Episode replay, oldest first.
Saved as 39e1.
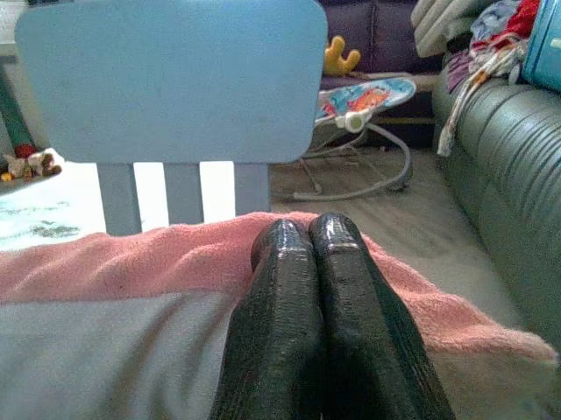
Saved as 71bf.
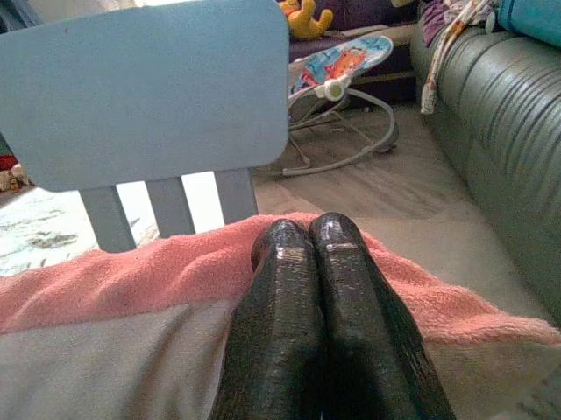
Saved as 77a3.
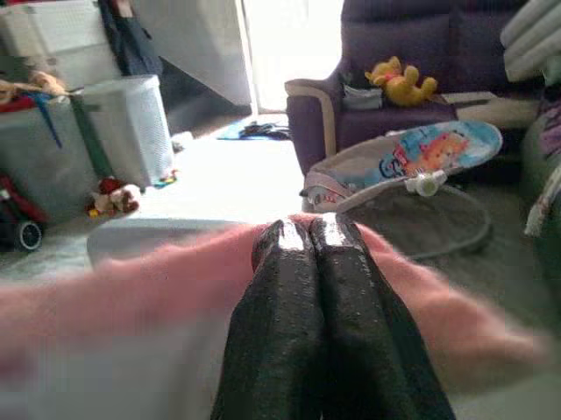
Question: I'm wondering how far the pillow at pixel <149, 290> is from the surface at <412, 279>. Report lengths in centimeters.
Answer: 8.3 centimeters

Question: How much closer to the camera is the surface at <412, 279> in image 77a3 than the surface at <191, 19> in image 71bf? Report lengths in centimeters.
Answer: 28.5 centimeters

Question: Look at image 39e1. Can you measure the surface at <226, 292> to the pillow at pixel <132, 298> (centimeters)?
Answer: 3.0 centimeters

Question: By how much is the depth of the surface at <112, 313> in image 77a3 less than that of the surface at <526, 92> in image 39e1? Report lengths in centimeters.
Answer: 73.7 centimeters

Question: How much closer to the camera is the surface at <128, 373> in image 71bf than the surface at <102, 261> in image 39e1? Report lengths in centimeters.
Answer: 2.6 centimeters

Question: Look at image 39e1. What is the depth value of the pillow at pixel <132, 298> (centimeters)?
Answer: 10.7 centimeters

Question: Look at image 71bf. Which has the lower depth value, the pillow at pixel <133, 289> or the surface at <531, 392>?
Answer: the surface at <531, 392>

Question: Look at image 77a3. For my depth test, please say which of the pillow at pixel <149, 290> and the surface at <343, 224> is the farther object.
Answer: the pillow at pixel <149, 290>

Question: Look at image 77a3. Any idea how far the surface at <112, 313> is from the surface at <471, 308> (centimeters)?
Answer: 10.8 centimeters

